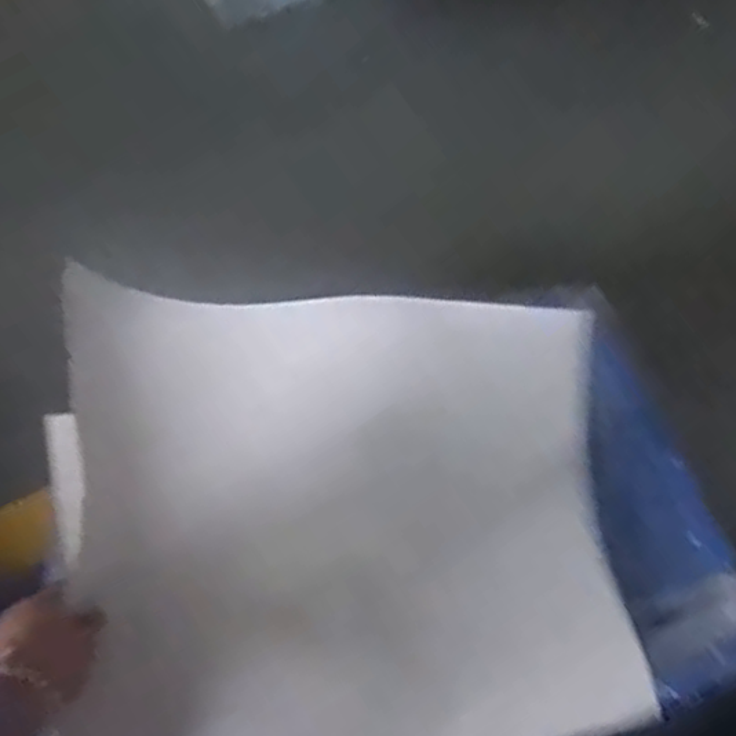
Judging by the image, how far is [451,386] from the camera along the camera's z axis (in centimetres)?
72.9

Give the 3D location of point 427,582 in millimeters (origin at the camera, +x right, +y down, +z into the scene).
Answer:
(48, 171, 724)

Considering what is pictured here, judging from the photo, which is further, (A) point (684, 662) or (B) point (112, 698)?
(A) point (684, 662)

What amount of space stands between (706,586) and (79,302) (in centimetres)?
54.0

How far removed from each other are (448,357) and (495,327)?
57mm

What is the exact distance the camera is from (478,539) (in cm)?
73.4

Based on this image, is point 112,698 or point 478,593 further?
point 478,593

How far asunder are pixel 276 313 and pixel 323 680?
0.287 m

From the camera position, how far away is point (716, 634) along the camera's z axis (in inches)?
27.87

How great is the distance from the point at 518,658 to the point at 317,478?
8.51 inches

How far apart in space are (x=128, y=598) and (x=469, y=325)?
0.333m

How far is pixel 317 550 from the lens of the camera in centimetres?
70.5

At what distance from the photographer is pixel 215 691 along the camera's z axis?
673mm

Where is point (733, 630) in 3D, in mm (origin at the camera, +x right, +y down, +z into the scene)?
(291, 209, 704)

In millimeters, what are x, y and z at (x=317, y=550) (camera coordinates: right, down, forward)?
(-38, 140, 705)

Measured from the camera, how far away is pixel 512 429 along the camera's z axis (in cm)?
74.4

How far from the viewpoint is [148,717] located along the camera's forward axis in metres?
0.649

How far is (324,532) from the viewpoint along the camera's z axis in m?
0.706

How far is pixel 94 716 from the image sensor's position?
63.1 cm

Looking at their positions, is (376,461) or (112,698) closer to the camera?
(112,698)

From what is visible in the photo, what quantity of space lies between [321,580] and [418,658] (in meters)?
0.098
